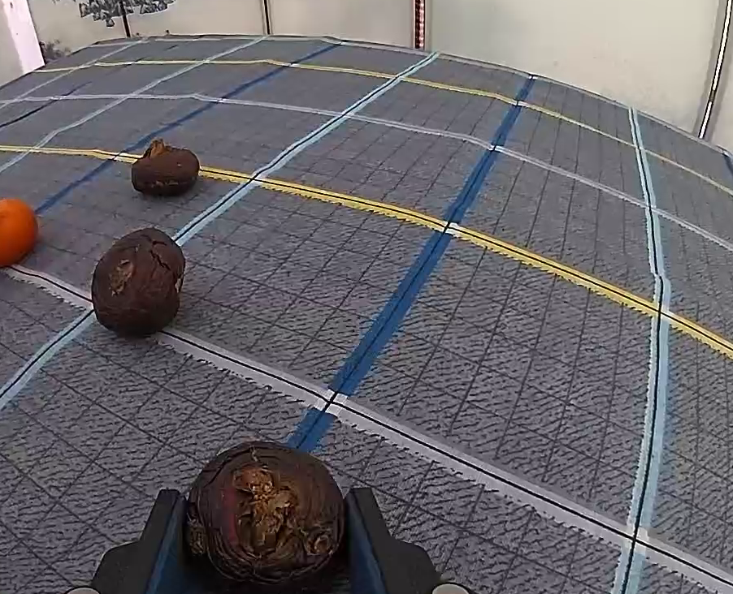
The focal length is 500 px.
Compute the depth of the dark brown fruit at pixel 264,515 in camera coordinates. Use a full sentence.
Seen from the camera, the dark brown fruit at pixel 264,515 lies at a depth of 9.6 centimetres.
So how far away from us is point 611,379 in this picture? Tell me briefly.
Point 611,379 lies at roughly 16.6 centimetres from the camera.
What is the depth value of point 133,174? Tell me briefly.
The distance from the camera to point 133,174 is 23.7 centimetres.
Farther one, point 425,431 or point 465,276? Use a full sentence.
Comparing how far point 425,431 and point 465,276 are from the camera, the farther is point 465,276.
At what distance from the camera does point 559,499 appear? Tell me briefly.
Point 559,499 sits 13.0 centimetres from the camera.
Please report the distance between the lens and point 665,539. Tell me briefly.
Point 665,539 sits 12.0 centimetres from the camera.
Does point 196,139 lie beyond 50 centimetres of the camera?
no
